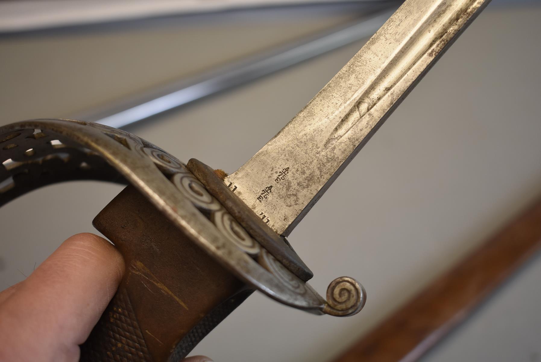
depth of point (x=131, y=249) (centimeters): 19
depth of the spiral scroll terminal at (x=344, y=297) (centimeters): 18
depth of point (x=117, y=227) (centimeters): 19
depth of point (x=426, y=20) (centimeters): 20
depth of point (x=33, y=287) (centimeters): 18
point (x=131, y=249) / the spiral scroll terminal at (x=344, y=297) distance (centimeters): 8
